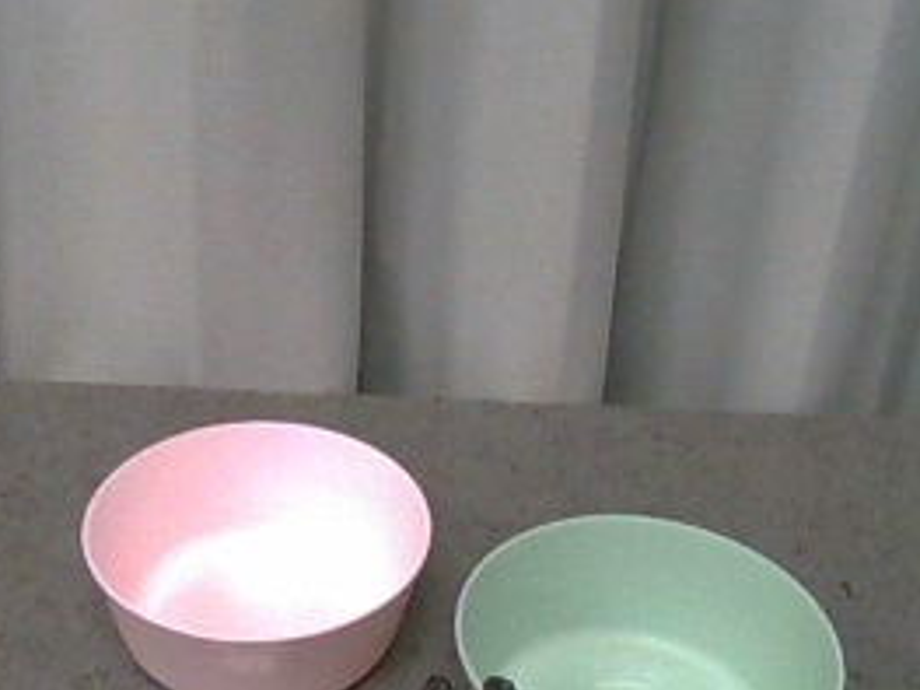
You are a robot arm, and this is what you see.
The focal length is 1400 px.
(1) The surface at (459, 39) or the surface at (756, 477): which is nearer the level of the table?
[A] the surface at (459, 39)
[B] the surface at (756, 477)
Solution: [B]
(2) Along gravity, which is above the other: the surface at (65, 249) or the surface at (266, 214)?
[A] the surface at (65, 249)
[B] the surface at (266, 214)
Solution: [B]
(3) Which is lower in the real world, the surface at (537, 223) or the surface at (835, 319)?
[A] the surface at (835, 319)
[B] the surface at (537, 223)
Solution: [A]
